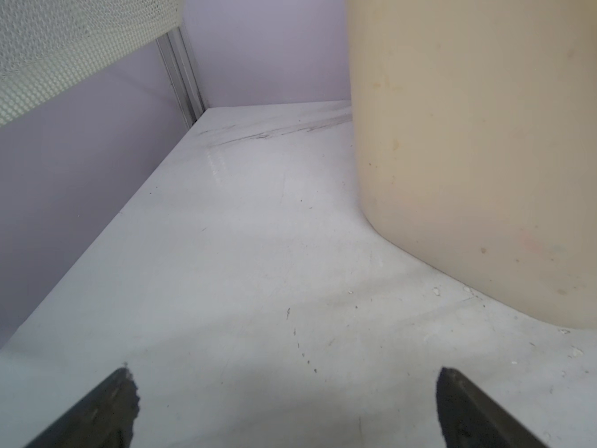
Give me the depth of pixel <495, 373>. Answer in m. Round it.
From where the picture was taken, pixel <495, 373> is about 0.16m away.

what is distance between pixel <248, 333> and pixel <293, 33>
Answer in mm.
The direct distance between pixel <248, 333> and pixel <293, 33> works out to 375mm.

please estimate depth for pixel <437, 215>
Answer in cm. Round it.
The estimated depth of pixel <437, 215> from the camera is 18cm.

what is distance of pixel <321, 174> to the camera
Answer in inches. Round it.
In camera coordinates, pixel <321, 174> has a depth of 12in.

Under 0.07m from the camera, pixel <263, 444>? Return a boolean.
False

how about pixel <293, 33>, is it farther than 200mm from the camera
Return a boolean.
True

